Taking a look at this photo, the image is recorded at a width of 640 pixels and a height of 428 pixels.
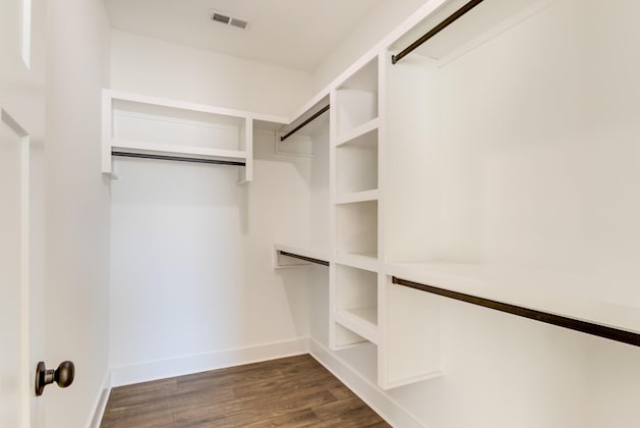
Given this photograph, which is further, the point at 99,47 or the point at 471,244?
the point at 99,47

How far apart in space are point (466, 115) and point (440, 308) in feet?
3.13

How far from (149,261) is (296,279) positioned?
1247 millimetres

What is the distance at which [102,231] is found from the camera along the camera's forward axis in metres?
2.06

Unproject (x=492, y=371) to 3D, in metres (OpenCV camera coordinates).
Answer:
(0.75, 0.68, 1.37)

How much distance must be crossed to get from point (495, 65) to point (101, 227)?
2.37 metres

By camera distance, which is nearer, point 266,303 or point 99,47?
point 99,47

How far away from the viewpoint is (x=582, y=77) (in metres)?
1.09

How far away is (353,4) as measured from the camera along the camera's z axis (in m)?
2.12

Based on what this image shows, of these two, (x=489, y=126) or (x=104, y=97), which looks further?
(x=104, y=97)

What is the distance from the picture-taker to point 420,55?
153cm

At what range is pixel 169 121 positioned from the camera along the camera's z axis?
2507mm

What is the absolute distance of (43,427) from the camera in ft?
2.45

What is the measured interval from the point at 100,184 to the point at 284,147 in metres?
1.45

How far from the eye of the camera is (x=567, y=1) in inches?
44.3

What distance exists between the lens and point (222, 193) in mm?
2686

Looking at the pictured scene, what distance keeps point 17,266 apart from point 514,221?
61.0 inches

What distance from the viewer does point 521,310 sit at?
3.13 ft

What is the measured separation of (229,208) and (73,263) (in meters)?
1.34

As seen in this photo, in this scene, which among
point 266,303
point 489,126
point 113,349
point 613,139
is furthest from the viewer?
point 266,303

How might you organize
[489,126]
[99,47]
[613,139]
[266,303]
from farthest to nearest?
[266,303]
[99,47]
[489,126]
[613,139]

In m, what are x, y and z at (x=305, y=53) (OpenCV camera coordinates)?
(-0.12, -1.36, 2.70)

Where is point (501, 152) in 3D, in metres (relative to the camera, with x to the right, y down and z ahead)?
(0.78, -0.26, 1.36)
